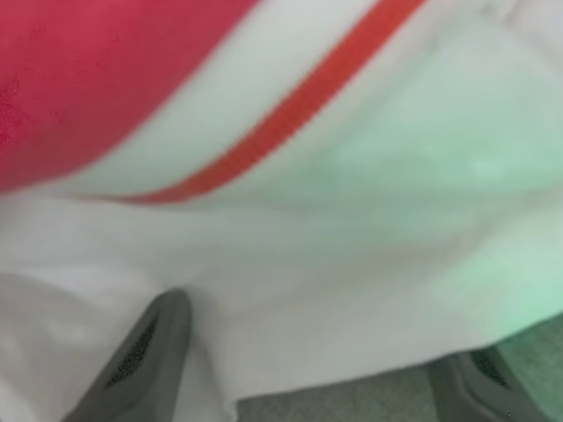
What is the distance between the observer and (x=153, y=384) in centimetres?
8.2

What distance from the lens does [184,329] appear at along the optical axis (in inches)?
3.70

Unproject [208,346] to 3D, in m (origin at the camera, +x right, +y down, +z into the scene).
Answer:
(-0.012, 0.023, 0.096)

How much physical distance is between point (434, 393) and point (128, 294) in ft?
0.17

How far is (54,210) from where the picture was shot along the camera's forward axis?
0.316 feet

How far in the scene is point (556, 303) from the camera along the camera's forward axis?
8.7 cm

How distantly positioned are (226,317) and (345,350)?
2.1 cm

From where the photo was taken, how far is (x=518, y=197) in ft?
0.29

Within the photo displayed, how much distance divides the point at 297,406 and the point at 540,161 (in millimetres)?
55

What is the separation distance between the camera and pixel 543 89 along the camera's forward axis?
7.8 centimetres

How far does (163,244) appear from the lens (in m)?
0.10

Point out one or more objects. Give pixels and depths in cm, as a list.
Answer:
- white sleeve (479,175): 8.2 cm

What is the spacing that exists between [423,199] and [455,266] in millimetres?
13

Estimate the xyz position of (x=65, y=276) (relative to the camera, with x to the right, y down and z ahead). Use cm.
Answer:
(-3.6, 1.1, 9.7)

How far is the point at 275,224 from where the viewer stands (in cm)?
9.1
